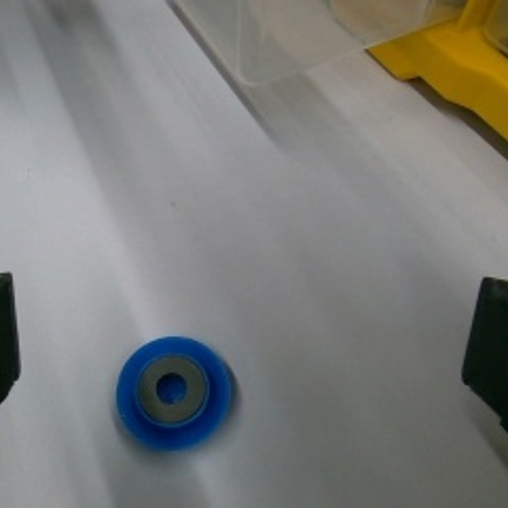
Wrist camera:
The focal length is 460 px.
### Judging by the image, how wide do you think the blue disc is?
Roughly 3.0 cm

### To pick up the blue washer, how wide is it across?
Roughly 3.0 cm

### Camera distance of the blue washer?
Roughly 11.4 cm

